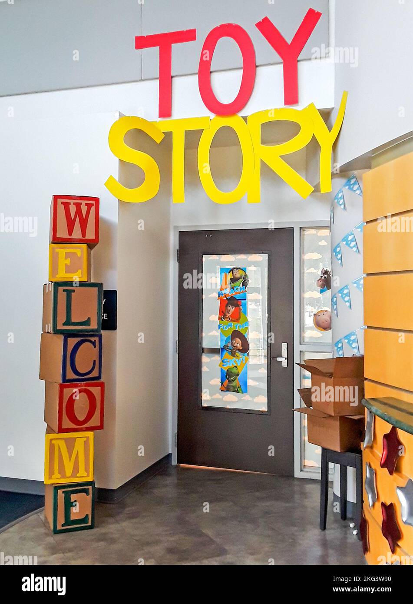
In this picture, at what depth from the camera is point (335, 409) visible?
9.67 feet

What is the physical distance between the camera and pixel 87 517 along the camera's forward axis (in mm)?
3049

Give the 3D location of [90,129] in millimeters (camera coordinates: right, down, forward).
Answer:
(-805, -1194, 3574)

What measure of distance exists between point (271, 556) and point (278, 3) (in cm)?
340

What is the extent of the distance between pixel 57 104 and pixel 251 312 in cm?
219

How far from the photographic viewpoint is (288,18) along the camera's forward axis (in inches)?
134

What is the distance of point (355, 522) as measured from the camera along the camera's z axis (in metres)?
3.14

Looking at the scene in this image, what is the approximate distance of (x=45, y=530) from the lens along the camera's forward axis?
9.96 feet

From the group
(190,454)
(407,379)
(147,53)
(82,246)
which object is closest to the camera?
(407,379)

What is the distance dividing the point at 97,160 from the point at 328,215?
1.81 meters

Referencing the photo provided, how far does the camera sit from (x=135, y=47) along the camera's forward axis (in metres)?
3.68

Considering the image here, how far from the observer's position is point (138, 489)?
374 centimetres

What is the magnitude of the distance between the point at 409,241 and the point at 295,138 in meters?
1.17

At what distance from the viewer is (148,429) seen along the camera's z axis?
402 cm

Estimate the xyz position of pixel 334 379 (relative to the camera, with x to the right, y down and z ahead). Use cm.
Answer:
(73, 44, 297)

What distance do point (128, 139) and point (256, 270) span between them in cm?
143

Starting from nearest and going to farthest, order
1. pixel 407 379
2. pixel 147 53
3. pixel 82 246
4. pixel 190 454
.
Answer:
pixel 407 379
pixel 82 246
pixel 147 53
pixel 190 454

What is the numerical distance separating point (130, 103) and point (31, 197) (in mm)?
979

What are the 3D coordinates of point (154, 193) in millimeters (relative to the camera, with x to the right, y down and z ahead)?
(-347, -724, 3441)

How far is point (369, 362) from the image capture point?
2.80m

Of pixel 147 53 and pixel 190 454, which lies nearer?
pixel 147 53
